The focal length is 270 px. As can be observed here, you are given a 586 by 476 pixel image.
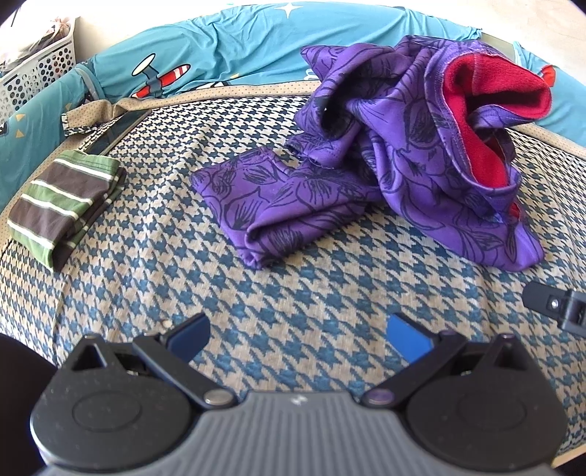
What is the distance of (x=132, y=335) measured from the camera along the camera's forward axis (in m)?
0.20

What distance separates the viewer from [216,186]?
283 mm

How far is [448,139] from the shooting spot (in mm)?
191

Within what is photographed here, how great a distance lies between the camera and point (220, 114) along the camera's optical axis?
1.309 ft

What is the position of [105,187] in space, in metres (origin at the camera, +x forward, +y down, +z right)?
(0.289, -0.087, -0.259)

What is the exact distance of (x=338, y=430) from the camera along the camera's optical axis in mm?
49

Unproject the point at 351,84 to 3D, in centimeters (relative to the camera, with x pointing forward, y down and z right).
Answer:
(20.9, -15.2, 4.7)

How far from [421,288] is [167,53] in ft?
2.04

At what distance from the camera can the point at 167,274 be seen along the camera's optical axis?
0.23 m

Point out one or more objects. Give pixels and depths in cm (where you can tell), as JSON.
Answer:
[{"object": "crumpled purple garment", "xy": [366, 175], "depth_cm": 27.5}, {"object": "folded striped cloth", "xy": [62, 204]}, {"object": "houndstooth bed", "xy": [293, 293], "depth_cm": 21.9}]

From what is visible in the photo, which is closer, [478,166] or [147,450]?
[147,450]

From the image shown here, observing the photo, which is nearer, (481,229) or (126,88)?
(481,229)

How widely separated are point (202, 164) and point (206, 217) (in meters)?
0.10

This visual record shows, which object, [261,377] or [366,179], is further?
[366,179]

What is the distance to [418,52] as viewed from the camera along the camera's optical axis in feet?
0.74

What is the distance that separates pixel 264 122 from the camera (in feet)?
1.22

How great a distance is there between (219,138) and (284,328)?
0.956 feet

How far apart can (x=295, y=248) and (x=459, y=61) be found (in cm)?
21.1
